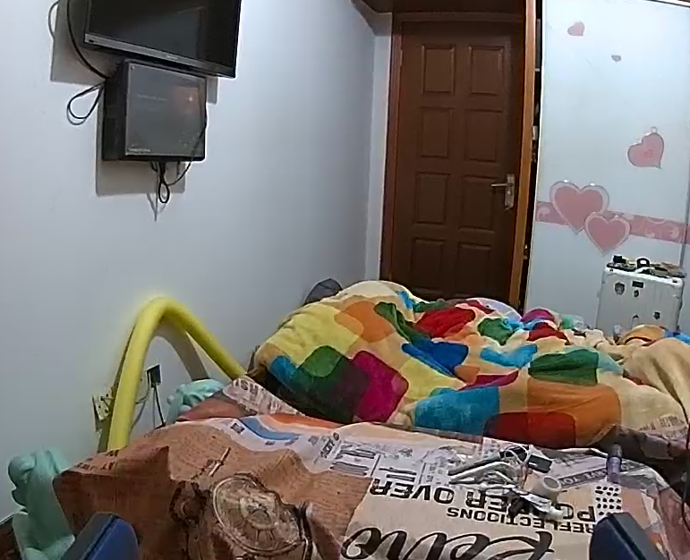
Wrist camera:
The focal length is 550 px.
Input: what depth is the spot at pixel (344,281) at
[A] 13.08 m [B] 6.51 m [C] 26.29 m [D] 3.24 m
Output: D
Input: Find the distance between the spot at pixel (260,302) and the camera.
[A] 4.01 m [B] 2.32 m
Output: B
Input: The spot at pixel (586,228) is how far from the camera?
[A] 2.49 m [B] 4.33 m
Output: A
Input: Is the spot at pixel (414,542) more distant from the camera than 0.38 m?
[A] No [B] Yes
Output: B
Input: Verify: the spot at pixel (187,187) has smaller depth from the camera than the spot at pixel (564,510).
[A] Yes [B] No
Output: B
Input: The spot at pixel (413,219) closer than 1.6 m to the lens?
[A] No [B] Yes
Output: A
